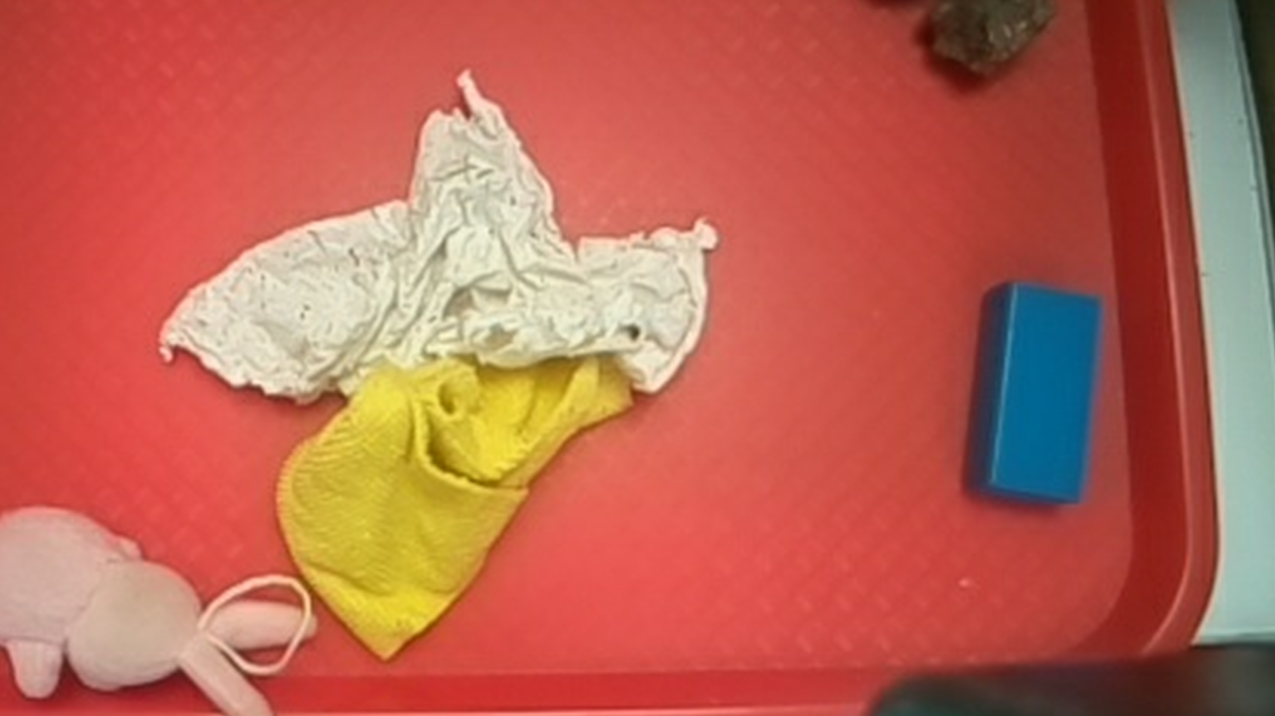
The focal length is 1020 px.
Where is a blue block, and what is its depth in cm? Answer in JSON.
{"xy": [1030, 391], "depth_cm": 30.3}
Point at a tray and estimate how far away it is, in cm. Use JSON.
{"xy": [19, 87], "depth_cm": 31.9}
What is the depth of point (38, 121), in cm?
31.8
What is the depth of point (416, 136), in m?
0.318
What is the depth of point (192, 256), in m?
0.314
